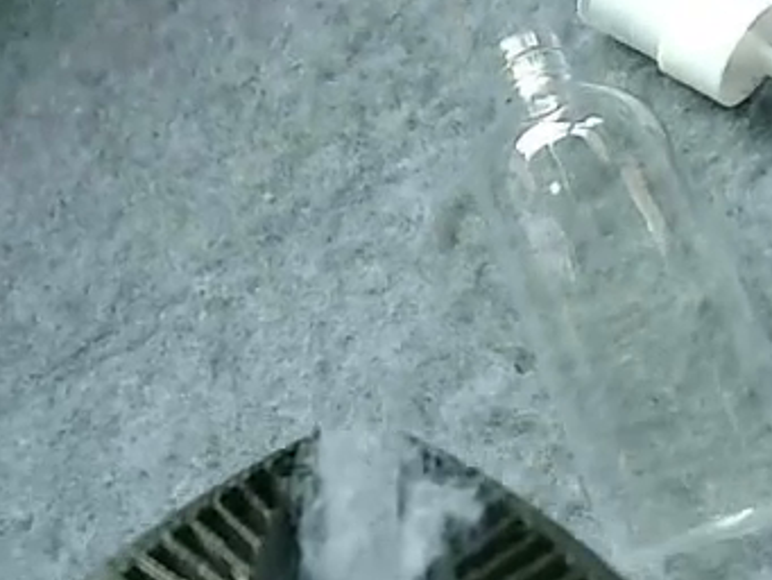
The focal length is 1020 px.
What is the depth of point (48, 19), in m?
0.316
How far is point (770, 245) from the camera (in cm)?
20.3
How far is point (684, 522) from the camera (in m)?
0.202
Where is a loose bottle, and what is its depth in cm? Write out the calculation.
Location: (639, 327)
Edges: (543, 37), (728, 539)
Apparent span = √((728 - 543)² + (539 - 37)²) = 535 px
True span ≈ 11.6 cm
Depth = focal length × true span / apparent span = 1020 × 11.6 / 535 = 22.1 cm
